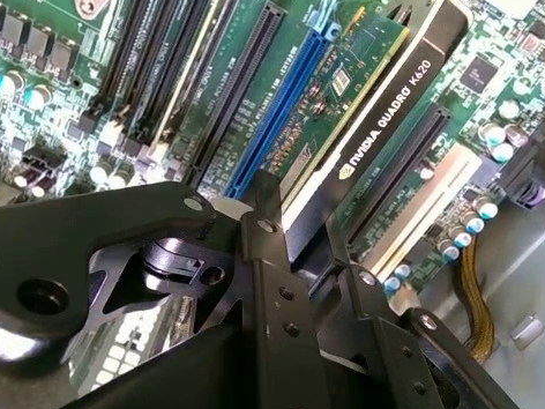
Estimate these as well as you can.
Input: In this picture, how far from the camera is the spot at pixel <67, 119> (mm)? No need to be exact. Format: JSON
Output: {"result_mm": 207}
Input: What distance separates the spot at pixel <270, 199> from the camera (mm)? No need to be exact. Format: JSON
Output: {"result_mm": 134}
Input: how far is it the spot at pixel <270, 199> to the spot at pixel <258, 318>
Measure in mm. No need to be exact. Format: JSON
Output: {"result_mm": 58}
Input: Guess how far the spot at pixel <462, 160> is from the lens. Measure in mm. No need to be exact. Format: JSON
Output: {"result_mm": 196}
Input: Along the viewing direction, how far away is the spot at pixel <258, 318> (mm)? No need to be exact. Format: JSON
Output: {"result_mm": 81}
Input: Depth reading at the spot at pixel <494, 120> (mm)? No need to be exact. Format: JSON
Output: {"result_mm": 201}
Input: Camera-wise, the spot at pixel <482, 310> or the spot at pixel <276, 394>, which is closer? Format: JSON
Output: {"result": "spot at pixel <276, 394>"}
